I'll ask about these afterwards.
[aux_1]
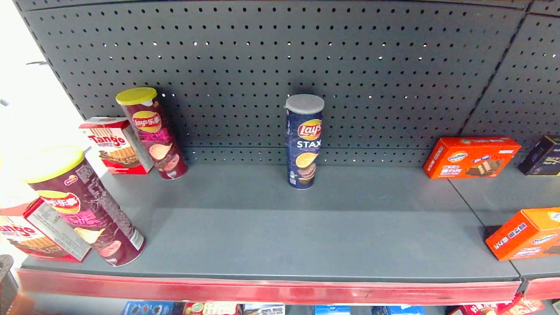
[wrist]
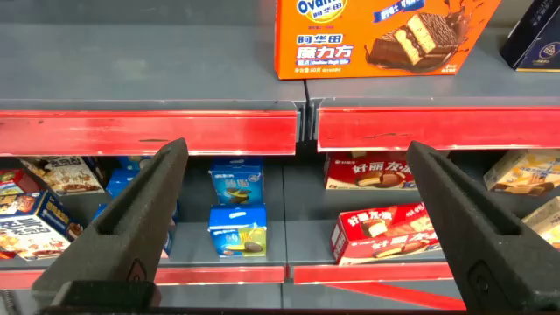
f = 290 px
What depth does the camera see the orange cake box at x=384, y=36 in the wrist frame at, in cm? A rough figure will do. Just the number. 24
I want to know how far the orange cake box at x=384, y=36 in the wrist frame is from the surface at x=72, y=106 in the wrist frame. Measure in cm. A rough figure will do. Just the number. 27
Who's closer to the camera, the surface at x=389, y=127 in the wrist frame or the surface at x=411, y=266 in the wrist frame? surface at x=389, y=127 in the wrist frame
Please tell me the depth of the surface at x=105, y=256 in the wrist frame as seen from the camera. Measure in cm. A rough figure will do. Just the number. 7
